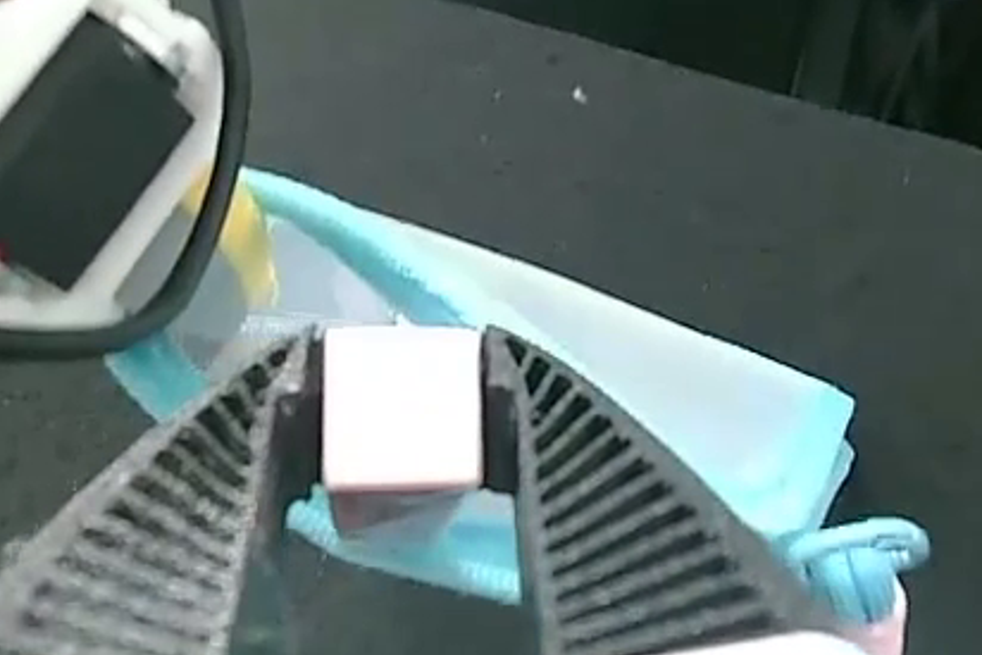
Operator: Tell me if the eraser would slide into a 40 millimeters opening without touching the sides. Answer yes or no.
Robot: Yes
